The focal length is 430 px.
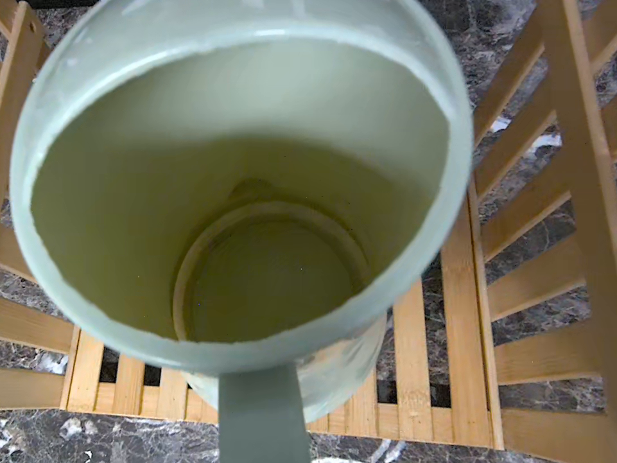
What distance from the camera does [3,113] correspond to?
0.664 ft

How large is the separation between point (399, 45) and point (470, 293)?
0.758ft

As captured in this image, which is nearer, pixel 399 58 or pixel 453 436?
pixel 399 58

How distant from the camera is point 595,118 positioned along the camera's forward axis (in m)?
0.199

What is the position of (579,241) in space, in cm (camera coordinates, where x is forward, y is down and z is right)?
(20.4, 0.4, 10.8)

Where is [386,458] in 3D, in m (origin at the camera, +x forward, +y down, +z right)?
(0.289, 0.136, 0.046)

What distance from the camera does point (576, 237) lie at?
0.678ft

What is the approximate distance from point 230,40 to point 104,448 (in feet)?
0.962

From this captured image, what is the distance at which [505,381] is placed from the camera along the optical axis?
28.0 centimetres

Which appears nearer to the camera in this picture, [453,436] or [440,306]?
[453,436]

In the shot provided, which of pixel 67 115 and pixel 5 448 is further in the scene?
pixel 5 448

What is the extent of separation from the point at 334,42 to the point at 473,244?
9.36 inches

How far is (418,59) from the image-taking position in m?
0.101

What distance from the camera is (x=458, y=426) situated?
279 mm

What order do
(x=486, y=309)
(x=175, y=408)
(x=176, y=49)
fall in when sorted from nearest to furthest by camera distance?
(x=176, y=49) < (x=175, y=408) < (x=486, y=309)

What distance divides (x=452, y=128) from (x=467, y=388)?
224 millimetres

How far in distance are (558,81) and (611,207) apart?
0.211ft

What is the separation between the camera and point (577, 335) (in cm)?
21.1

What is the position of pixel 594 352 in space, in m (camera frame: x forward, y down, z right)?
(0.201, 0.046, 0.112)

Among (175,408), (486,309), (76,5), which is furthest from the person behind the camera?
(76,5)

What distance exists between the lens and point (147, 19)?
93 millimetres

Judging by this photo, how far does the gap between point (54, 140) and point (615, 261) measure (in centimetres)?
19.3

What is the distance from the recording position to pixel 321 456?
0.942 feet
